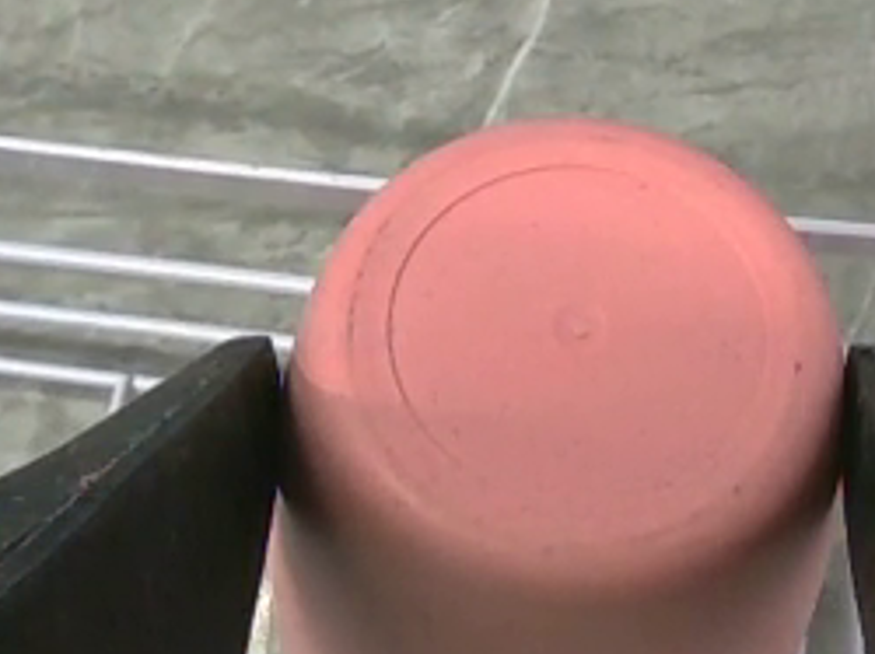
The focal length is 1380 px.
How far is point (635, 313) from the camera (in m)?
0.143
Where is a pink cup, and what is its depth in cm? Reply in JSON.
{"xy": [551, 557], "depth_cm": 13.2}
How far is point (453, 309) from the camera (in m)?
0.142
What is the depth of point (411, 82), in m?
0.328
